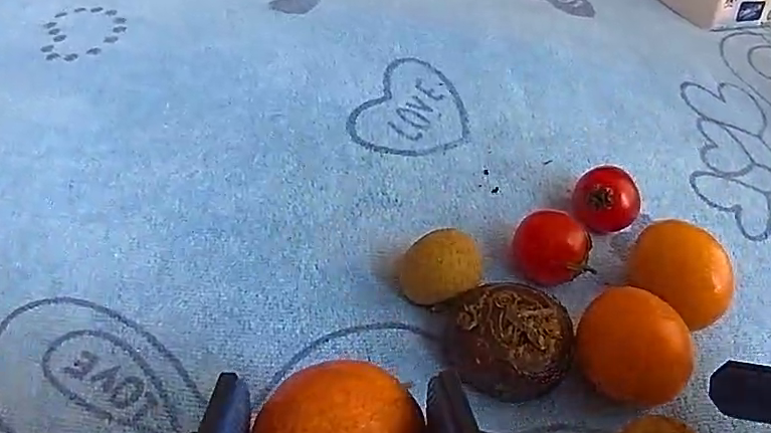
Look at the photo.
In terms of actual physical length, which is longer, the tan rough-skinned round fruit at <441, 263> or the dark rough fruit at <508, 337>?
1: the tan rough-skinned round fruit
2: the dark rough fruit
2

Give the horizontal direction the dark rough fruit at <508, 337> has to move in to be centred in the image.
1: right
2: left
2

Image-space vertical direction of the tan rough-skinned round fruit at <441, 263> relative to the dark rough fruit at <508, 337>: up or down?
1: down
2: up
2

